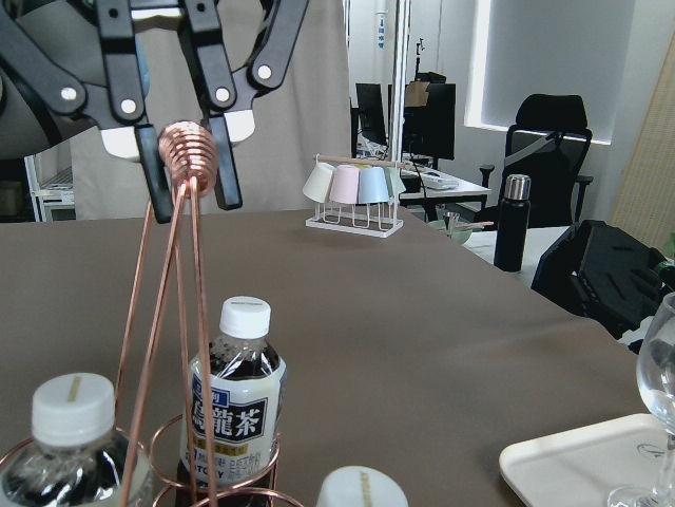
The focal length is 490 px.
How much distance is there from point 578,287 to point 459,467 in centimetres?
48.6

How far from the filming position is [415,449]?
49.5cm

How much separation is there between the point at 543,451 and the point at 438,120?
1.888 m

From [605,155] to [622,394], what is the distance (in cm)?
297.4

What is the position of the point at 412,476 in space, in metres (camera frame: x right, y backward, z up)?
(0.070, -0.460, -0.212)

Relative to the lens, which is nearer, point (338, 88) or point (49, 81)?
point (49, 81)

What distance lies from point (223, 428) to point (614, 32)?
3.593m

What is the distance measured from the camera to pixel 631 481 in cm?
45.7

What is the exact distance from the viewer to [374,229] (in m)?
1.246

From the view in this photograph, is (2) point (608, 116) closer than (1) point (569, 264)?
No

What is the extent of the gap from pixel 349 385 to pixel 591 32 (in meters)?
3.499

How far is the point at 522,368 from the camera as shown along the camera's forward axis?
64.3 centimetres

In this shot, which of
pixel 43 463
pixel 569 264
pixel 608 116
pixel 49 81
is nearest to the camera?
pixel 49 81

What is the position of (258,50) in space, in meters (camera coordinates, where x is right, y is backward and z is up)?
(-0.031, -0.190, 0.079)

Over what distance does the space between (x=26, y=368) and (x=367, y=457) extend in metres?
0.452

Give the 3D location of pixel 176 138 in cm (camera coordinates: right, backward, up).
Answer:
(-6.0, -17.9, 4.2)

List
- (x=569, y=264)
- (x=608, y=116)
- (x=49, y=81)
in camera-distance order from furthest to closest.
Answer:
(x=608, y=116)
(x=569, y=264)
(x=49, y=81)

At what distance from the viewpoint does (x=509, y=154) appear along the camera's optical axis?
3.302 metres

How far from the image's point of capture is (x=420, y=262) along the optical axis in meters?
1.027

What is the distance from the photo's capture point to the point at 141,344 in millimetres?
683

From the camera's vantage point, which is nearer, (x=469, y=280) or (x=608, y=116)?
(x=469, y=280)

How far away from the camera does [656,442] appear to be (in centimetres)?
50.6

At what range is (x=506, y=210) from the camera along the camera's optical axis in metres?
1.238
